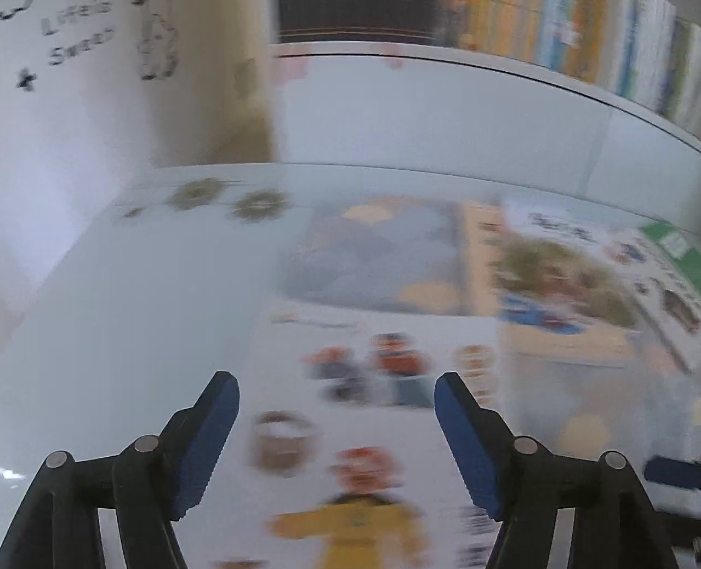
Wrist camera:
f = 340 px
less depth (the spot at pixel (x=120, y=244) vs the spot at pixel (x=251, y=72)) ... spot at pixel (x=120, y=244)
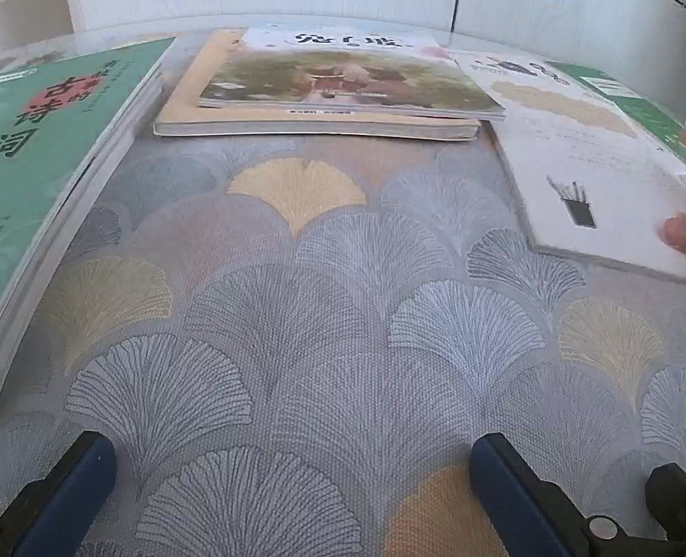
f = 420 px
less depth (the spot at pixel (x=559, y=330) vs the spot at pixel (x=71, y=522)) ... spot at pixel (x=71, y=522)
